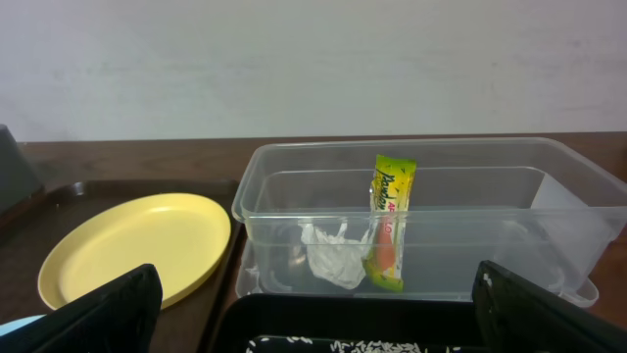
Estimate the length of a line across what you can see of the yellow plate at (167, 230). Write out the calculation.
Real size ≈ 18.2 cm
Opposite edges: (51, 252), (225, 249)
Size in pixels = √((225 − 51)² + (252 − 249)²) = 174 px
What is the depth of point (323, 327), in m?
0.255
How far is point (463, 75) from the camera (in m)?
0.549
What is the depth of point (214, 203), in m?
0.394
